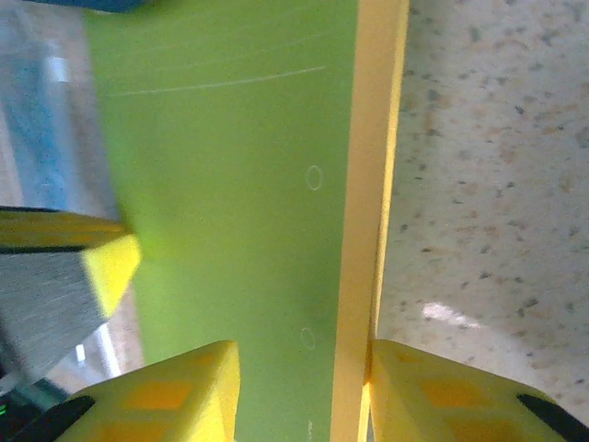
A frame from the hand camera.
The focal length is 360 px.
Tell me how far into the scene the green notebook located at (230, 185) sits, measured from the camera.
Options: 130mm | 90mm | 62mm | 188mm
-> 130mm
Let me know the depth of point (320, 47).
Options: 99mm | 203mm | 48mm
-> 99mm
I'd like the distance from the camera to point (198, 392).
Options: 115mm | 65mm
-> 65mm
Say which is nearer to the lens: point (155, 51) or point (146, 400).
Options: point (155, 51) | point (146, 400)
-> point (146, 400)
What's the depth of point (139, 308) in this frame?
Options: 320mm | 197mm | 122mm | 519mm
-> 197mm
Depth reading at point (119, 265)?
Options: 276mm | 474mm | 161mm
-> 161mm
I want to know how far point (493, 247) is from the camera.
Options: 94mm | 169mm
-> 94mm
